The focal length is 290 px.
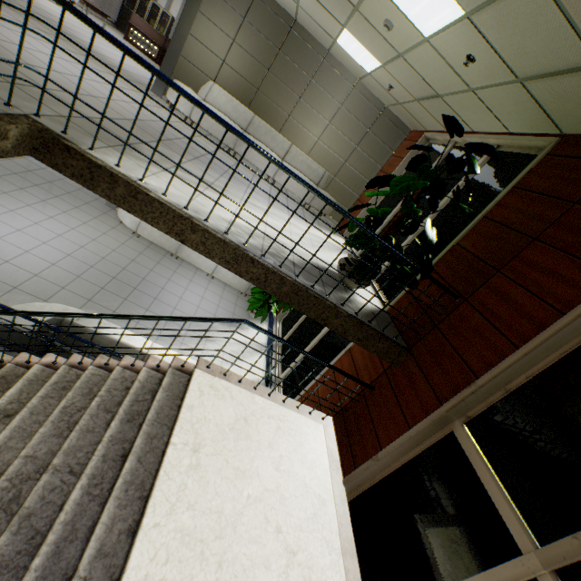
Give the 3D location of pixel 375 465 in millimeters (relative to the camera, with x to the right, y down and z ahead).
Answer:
(1080, 2223, 3695)

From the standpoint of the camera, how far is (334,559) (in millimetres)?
3094

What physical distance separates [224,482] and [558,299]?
384 centimetres

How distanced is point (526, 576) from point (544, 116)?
4.89 metres

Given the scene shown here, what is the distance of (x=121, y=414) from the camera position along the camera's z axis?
325cm

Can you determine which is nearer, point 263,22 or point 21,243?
point 21,243

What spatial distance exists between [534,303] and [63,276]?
306 inches

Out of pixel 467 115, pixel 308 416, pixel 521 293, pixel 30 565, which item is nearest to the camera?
pixel 30 565

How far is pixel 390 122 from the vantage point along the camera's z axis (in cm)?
802

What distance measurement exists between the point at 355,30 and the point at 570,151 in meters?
4.12

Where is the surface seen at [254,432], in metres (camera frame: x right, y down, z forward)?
(-0.46, 1.81, 3.70)

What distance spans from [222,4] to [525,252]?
325 inches

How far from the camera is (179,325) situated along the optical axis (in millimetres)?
6859

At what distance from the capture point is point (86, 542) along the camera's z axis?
93.0 inches

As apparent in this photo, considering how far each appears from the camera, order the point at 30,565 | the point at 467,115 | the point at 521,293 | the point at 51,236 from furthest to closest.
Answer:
the point at 51,236 > the point at 467,115 > the point at 521,293 > the point at 30,565

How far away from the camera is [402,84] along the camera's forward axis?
5891mm

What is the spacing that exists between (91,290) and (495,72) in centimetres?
767

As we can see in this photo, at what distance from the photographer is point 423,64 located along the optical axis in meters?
4.64

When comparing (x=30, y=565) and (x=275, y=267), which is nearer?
(x=30, y=565)

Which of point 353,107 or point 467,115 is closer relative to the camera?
point 467,115

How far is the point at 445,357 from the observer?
11.8ft

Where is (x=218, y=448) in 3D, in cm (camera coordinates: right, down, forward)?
(-81, 176, 325)

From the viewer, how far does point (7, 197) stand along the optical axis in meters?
6.65
